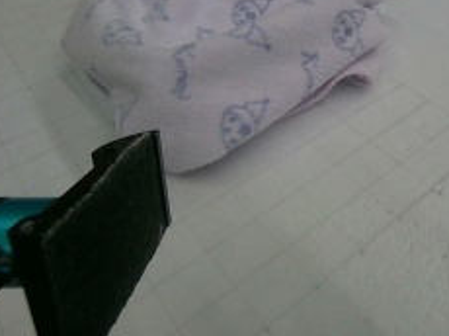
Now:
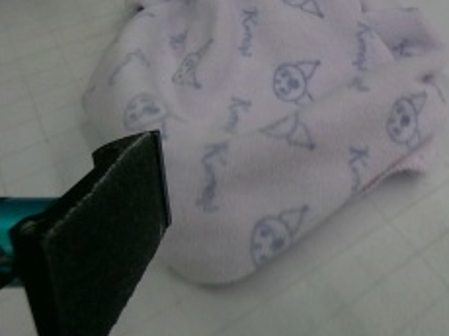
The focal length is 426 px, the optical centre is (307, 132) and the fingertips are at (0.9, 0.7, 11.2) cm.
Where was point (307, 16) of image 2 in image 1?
out of view
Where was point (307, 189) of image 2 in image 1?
[267, 84]
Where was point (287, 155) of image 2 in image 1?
[247, 53]
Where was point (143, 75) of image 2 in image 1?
[116, 11]
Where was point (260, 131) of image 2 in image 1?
[222, 34]
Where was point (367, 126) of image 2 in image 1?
[315, 32]
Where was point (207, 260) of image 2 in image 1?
[184, 144]
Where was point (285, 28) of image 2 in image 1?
out of view
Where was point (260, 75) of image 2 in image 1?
[221, 10]
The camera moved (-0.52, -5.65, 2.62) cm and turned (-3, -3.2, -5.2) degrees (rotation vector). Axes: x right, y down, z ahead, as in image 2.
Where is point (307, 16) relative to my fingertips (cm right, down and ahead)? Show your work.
Match in image 1: out of view, so can't triangulate
Estimated depth ≈ 22.4 cm
Right of the camera = (x - centre x) × depth / focal length = (307 - 307) × 22.4 / 426 = 0.0 cm
Down from the camera = (y - centre y) × depth / focal length = (16 - 132) × 22.4 / 426 = -6.1 cm
From the fingertips = (right, down, depth) - fingertips = (0.0, -6.1, 22.4) - (0.9, 0.7, 11.2) = (-0.9, -6.8, 11.2) cm
Would the fingertips close on that exact spot? no
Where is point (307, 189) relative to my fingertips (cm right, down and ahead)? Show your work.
Match in image 1: (267, 84)
Lens distortion: small
Corrected for the turn = (267, 84) rotated by (3, 3.2, 5.2) degrees = (296, 59)
Parallax in y = 59 - 189 = -130 px
Pixels from centre = 59 - 132 = -73 px
Depth = (focal length × move down - pixels from centre × move ahead) / parallax = (426 × (-5.65) - (-73) × 2.62) / (-130) = (-2406.9 - (-191.26)) / (-130) = -2215.64 / (-130) = 17.0 cm
Right of the camera = (x - centre x) × depth / focal length = (307 - 307) × 17.0 / 426 = 0.0 cm
Down from the camera = (y - centre y) × depth / focal length = (189 - 132) × 17.0 / 426 = 2.3 cm
From the fingertips = (right, down, depth) - fingertips = (0.0, 2.3, 17.0) - (0.9, 0.7, 11.2) = (-0.9, 1.6, 5.8) cm
Would the fingertips close on that exact spot? no
